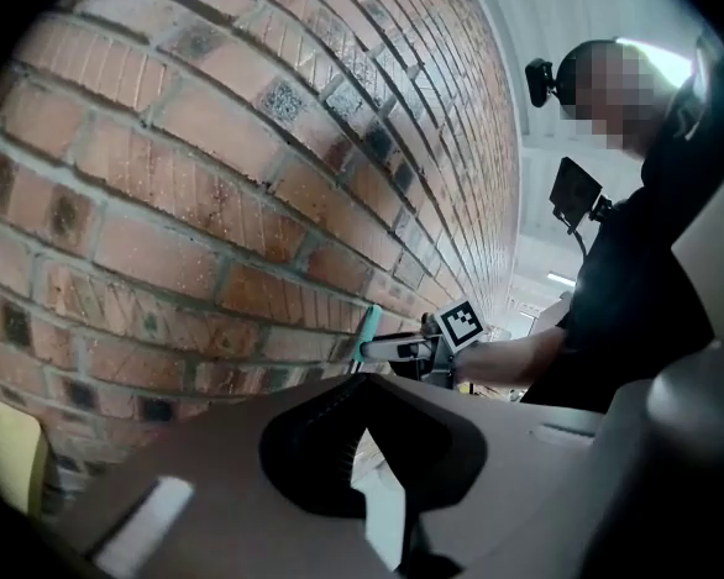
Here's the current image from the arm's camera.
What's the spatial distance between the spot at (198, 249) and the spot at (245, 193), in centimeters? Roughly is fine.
7
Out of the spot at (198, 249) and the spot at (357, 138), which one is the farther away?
spot at (357, 138)
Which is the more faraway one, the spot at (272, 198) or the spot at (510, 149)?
spot at (510, 149)
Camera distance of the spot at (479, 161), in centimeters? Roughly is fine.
47
